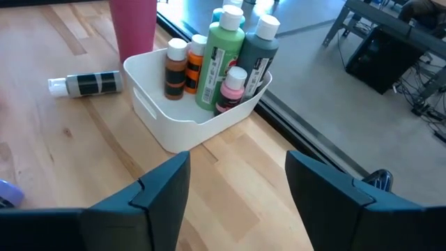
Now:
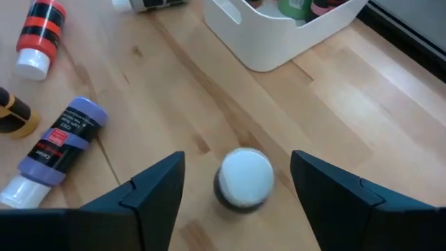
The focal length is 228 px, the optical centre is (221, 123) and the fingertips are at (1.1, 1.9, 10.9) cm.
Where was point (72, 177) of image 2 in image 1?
out of view
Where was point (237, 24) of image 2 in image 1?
[155, 119]
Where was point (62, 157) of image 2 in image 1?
out of view
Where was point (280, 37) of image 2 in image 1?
[186, 132]
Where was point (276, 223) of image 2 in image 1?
out of view
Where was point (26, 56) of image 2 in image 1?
out of view
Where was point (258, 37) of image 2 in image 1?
[170, 131]
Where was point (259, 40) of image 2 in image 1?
[171, 133]
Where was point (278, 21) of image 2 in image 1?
[183, 122]
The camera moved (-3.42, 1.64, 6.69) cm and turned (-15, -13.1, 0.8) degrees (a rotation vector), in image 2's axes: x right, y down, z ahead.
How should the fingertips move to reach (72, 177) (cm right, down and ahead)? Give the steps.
In image 1: out of view, so can't triangulate
Depth by eye ≈ 20.7 cm
Right of the camera ≈ -13.7 cm
Down from the camera ≈ 4.9 cm
Offset = (right, down, depth) - fingertips = (-13.7, 4.9, 20.7) - (1.1, 1.9, 10.9) = (-14.8, 3.0, 9.8) cm
Would closing now pinch that exact spot? no
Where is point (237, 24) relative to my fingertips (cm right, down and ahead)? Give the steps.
In image 1: (155, 119)
Lens distortion: small
With the camera's turn undone = (155, 119) rotated by (15, 13.1, -0.8) degrees = (207, 59)
Disparity in y = 59 - 24 = 35 px
Pixels from centre = 59 - 123 = -64 px
Depth = (focal length × move down - pixels from centre × move ahead) / disparity = (228 × 1.64 - (-64) × 6.69) / 35 = (373.92 - (-428.16)) / 35 = 802.08 / 35 = 22.9 cm
Right of the camera ≈ 1.6 cm
Down from the camera ≈ -10.1 cm
Offset = (right, down, depth) - fingertips = (1.6, -10.1, 22.9) - (1.1, 1.9, 10.9) = (0.5, -12.0, 12.0) cm
Would closing now pinch that exact spot? no
